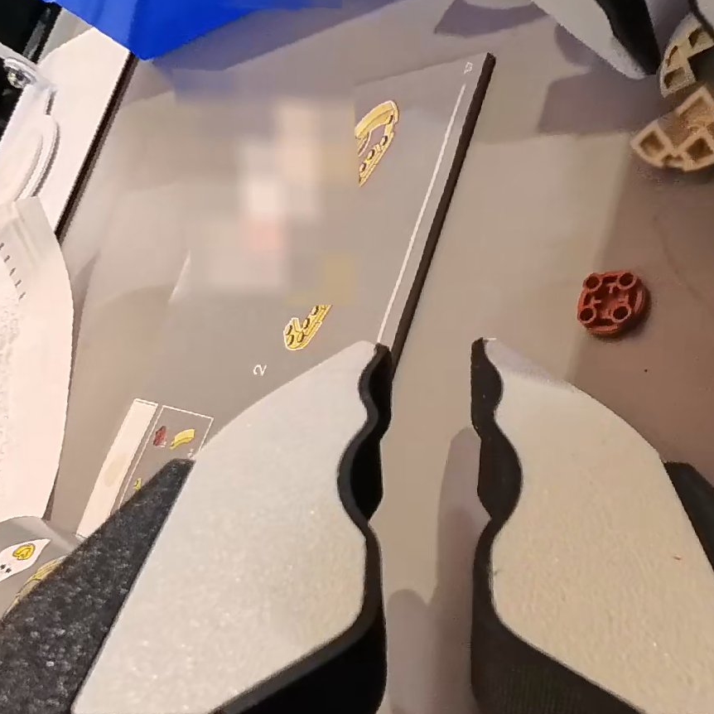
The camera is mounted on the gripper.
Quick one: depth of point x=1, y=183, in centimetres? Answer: 47.5 centimetres
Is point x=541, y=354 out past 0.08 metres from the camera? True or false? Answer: true
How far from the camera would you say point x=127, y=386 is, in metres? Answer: 0.283 metres
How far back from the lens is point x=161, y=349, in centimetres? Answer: 27.1 centimetres
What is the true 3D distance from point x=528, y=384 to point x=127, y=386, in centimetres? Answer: 21.1 centimetres
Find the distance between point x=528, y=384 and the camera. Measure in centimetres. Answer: 10.8 centimetres
